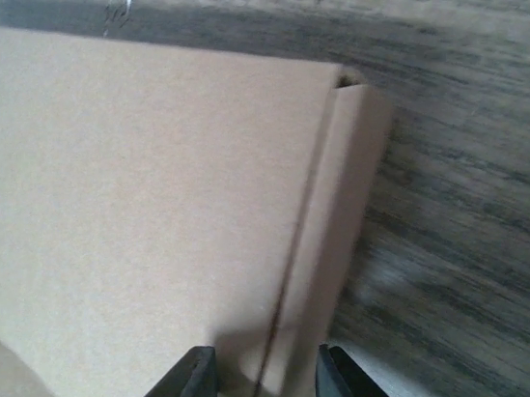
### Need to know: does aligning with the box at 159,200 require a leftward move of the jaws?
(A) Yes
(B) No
(A) Yes

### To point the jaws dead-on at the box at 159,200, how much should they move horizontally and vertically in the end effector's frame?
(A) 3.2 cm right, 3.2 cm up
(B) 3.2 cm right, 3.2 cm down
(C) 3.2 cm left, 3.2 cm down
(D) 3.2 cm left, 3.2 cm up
(D) 3.2 cm left, 3.2 cm up

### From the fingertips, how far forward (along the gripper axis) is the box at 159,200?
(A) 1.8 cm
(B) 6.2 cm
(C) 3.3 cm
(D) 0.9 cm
(C) 3.3 cm

